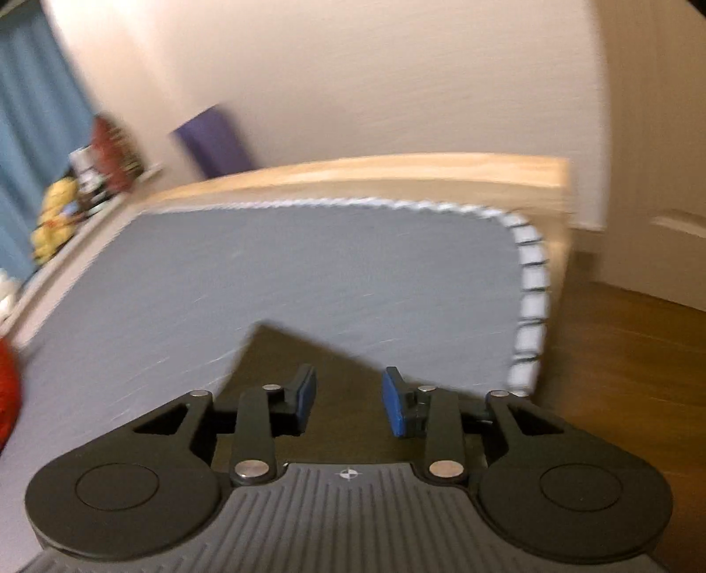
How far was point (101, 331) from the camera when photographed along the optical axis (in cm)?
65.3

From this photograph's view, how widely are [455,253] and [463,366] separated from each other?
14.5 centimetres

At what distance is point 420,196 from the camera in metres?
0.454

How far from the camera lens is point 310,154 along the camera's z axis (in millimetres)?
1183

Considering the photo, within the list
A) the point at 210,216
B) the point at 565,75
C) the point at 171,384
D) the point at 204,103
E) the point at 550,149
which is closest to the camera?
the point at 171,384

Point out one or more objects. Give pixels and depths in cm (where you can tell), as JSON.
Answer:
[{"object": "blue curtain", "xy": [31, 110]}, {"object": "fabric", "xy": [310, 357]}, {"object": "purple rectangle", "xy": [212, 141], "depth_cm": 118.3}, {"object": "wooden floor", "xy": [618, 352], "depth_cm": 64.2}]

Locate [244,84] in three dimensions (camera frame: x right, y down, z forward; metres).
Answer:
(-0.437, -0.839, 1.044)

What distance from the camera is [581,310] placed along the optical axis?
75.5 cm

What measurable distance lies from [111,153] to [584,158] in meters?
1.846

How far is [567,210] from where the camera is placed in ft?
1.040

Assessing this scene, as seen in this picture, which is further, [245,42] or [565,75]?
[245,42]

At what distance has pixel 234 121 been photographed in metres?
1.224

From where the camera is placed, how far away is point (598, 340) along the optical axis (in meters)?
0.675

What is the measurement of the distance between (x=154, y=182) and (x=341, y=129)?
1030 mm

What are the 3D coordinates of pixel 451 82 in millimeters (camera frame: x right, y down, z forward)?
(256, -585, 726)

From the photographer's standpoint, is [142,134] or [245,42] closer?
[245,42]

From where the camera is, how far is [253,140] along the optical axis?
1.266m

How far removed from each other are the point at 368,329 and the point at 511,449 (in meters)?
0.293
